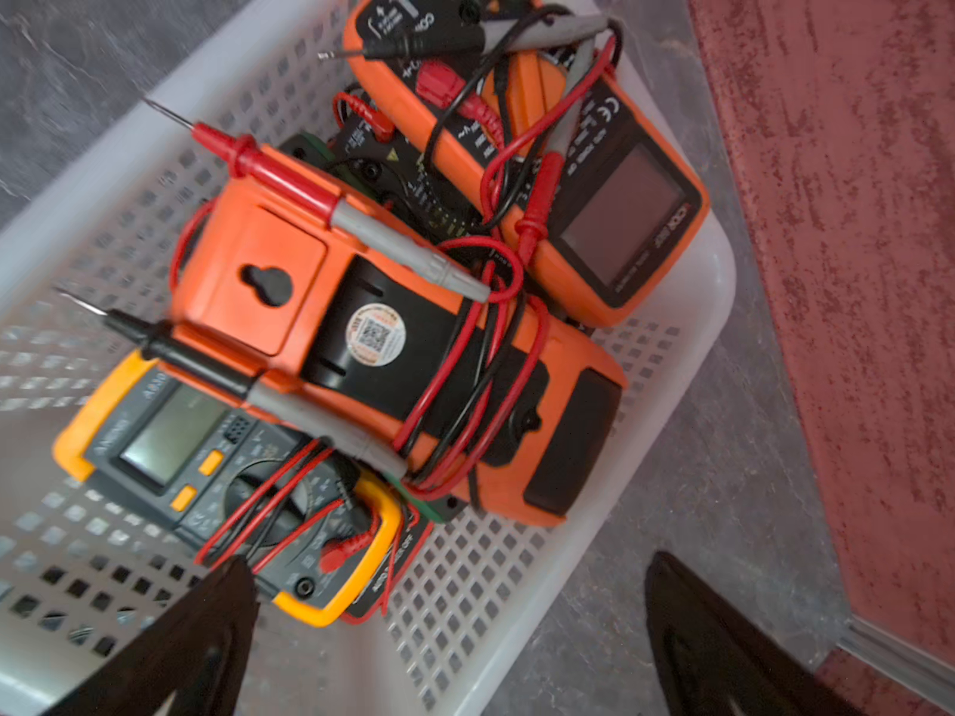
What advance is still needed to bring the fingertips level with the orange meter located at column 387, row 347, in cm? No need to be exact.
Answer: Approximately 6 cm.
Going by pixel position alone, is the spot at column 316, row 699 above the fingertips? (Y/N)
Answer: N.
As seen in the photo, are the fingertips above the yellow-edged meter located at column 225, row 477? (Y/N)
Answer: N.
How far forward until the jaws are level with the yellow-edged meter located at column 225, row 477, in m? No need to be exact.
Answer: Approximately 0.07 m.
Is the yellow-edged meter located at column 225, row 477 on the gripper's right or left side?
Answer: Left.
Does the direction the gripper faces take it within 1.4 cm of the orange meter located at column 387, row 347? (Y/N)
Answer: N.
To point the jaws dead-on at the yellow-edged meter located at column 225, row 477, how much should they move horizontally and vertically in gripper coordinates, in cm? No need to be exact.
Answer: 10 cm left, then 4 cm down.
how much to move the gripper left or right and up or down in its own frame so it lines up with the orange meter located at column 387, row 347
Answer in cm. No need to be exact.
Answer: 2 cm left, then 3 cm up.
